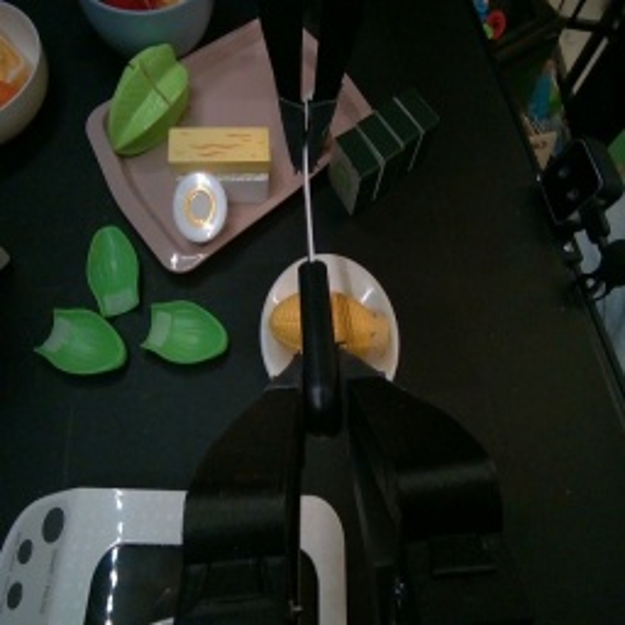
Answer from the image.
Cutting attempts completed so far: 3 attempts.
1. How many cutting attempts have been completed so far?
3 attempts
2. From where this photo was taken, how far away is pixel (x=101, y=250)? Roughly is fine. Tell me briefly.
About 265 millimeters from the camera.
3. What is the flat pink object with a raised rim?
The flat pink object is a tray.
4. Tell me if the pink tray located at (x=242, y=86) is farther away than pixel (x=157, y=242).
Yes.
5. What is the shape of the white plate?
The white plate is oval.
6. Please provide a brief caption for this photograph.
Robotic gripper above toy food
